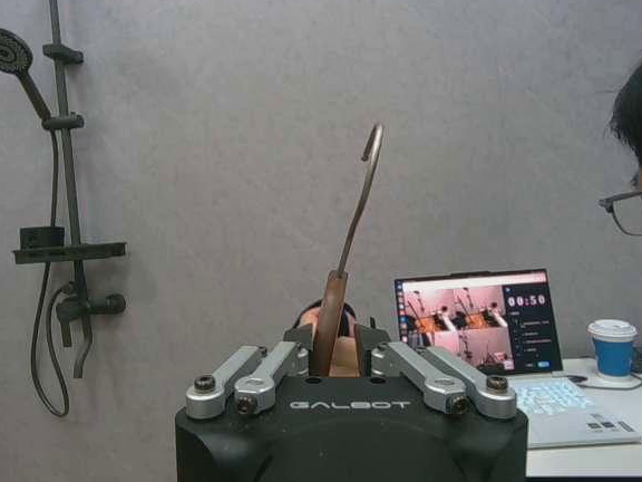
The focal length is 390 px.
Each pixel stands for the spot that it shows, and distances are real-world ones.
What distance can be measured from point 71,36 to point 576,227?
148.6 cm

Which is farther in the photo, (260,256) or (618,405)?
(260,256)

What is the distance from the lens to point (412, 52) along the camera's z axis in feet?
3.27

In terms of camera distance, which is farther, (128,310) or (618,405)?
(128,310)

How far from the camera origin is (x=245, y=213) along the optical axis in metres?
1.07

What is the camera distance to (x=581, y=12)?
97.0cm

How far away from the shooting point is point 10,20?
1086mm

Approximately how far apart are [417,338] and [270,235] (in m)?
0.46

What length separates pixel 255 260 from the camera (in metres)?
1.07

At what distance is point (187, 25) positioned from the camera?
1.04 meters

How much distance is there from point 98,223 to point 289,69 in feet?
2.30

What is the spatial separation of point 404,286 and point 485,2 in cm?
76.9

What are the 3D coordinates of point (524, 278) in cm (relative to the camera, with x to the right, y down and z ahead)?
(45.6, 8.2, 87.5)

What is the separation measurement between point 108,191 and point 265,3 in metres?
0.69

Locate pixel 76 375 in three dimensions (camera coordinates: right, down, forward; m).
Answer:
(-0.665, 0.365, 1.063)

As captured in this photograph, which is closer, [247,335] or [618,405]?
[618,405]

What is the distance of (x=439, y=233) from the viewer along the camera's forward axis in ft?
3.37

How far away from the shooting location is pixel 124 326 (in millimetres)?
1132

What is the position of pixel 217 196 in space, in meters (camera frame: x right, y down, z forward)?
(-0.284, -0.123, 1.071)

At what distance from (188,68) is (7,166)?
24.65 inches

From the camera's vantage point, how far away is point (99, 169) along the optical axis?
109.9 centimetres
